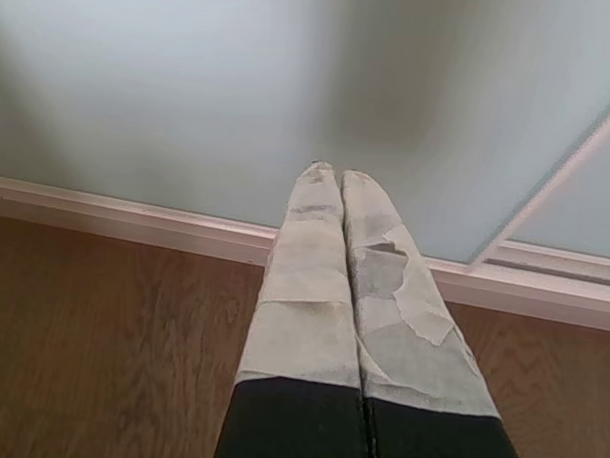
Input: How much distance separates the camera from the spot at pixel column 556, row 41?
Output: About 400 mm.
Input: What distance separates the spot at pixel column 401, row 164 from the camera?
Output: About 566 mm.
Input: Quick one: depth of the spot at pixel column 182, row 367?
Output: About 714 mm.
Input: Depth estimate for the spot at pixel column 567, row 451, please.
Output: About 761 mm.
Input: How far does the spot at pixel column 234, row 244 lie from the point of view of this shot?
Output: About 796 mm.
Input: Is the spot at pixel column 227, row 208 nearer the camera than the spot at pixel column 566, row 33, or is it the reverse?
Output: The spot at pixel column 566, row 33.
